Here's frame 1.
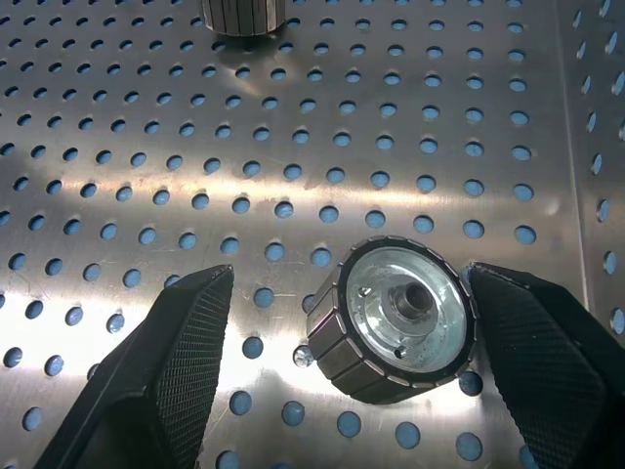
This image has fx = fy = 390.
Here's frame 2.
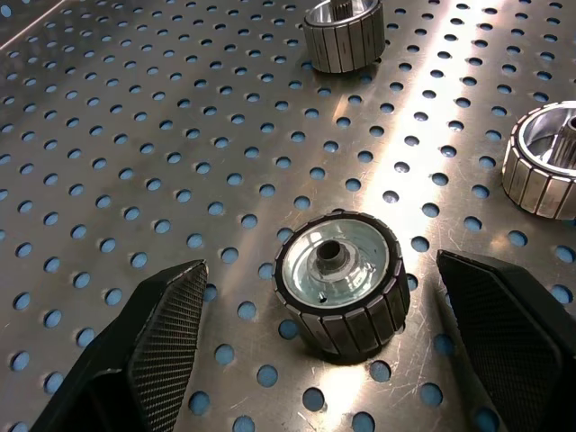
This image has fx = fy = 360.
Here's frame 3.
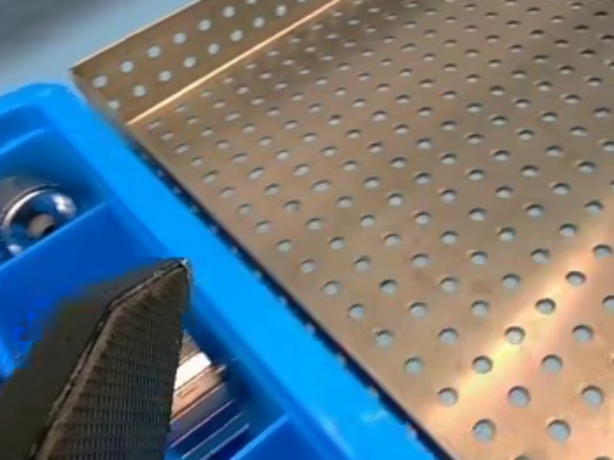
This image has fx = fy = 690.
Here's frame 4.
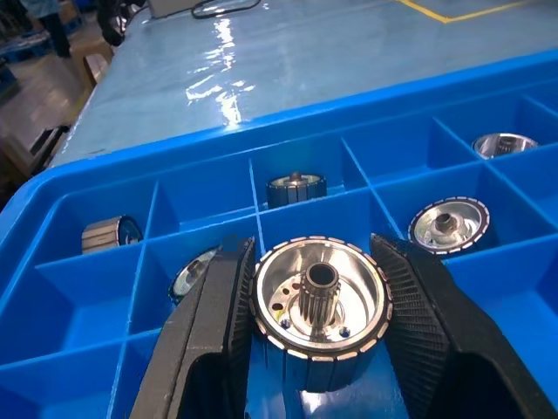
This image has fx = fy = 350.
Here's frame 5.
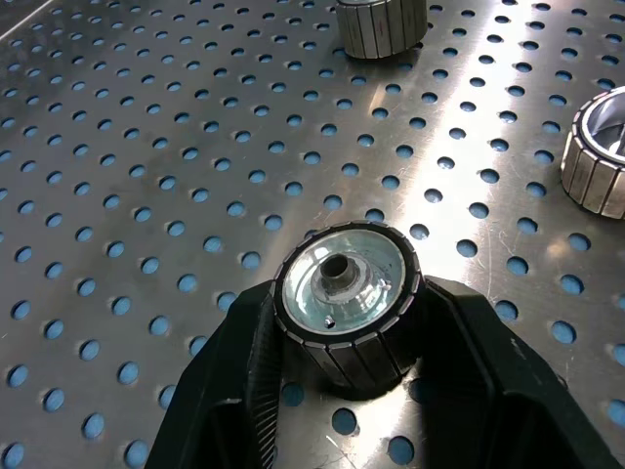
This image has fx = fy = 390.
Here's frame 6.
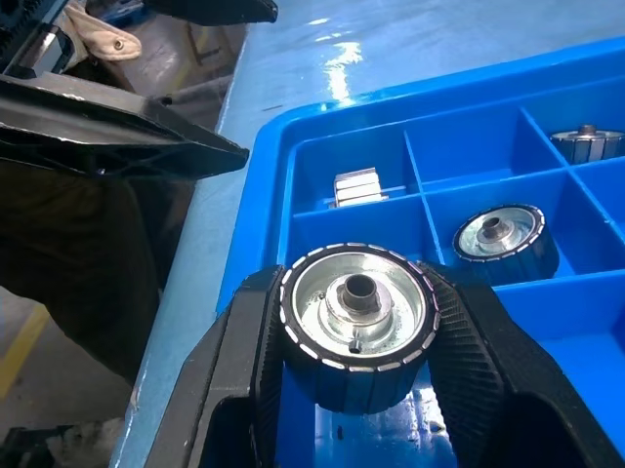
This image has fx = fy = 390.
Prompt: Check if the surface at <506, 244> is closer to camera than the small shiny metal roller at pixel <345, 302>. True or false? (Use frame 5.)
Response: False

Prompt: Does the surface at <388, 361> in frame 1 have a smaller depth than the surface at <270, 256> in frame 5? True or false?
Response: True

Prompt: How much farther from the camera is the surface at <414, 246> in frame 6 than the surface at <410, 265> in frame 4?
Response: 9.5 centimeters

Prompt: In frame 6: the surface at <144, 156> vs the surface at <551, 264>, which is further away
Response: The surface at <551, 264>

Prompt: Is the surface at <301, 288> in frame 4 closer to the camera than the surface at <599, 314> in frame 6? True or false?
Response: True

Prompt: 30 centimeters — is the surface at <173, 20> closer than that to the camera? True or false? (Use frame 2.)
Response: True

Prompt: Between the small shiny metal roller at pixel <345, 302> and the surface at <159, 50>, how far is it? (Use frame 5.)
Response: About 18.1 centimeters

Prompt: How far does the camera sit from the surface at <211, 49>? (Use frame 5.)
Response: About 19.4 centimeters

